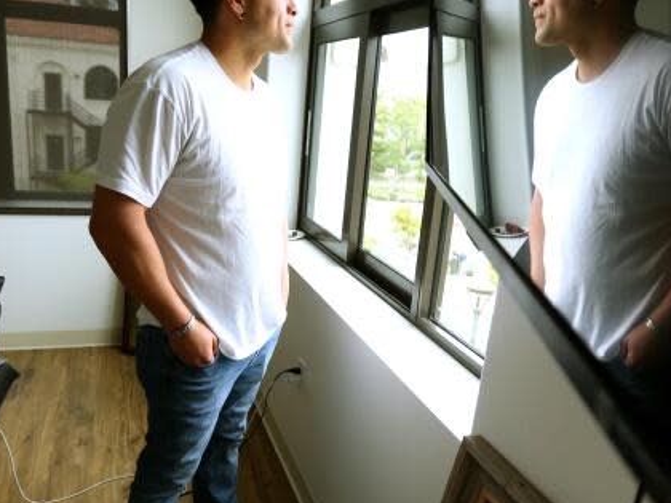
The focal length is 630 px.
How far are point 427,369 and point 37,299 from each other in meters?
2.44

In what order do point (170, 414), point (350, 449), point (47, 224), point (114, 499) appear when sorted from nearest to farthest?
1. point (170, 414)
2. point (350, 449)
3. point (114, 499)
4. point (47, 224)

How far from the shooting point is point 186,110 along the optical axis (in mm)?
1219

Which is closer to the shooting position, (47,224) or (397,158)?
(397,158)

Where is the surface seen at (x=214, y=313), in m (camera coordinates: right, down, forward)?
(-0.26, 0.13, 1.32)

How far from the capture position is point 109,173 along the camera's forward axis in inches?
47.2

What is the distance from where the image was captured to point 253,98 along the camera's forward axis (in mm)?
1409

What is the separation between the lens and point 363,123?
7.48ft

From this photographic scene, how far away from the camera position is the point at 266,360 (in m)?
1.54

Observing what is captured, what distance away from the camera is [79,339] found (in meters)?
3.28

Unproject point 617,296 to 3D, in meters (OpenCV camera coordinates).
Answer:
(0.18, 0.03, 0.40)

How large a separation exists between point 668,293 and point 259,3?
119 cm

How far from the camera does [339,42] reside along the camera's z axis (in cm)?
261

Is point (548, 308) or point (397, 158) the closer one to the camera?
point (548, 308)

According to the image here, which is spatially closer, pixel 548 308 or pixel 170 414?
pixel 548 308

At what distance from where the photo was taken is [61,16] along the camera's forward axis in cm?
305

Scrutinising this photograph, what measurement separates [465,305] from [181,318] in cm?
72

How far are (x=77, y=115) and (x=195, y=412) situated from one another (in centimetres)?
235

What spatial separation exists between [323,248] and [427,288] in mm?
994

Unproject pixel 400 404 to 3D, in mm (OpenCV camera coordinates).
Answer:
(143, 343, 1390)

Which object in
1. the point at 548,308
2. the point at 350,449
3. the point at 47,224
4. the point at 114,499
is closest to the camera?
the point at 548,308

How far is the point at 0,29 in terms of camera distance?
2.98 metres

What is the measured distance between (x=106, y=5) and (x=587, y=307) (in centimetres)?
321
